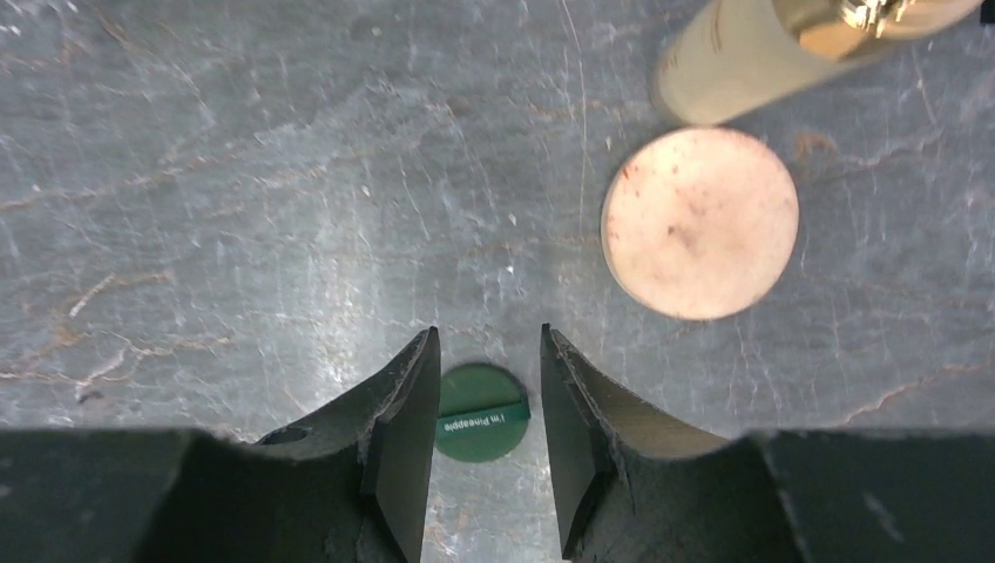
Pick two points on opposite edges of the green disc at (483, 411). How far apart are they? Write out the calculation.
Real span ≈ 5.2 cm
Edge pixels: (479, 462), (488, 363)
Span in the image = √((488 − 479)² + (462 − 363)²) = 99 px
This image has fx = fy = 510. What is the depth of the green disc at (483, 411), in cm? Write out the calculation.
Depth = focal length × real span / span in the image = 510 × 5.2 / 99 = 26.8 cm
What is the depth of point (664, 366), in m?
0.254
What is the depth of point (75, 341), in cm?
26.5
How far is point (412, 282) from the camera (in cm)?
25.3
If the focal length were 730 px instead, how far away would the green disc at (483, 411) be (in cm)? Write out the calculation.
Depth = focal length × real span / span in the image = 730 × 5.2 / 99 = 38.3 cm
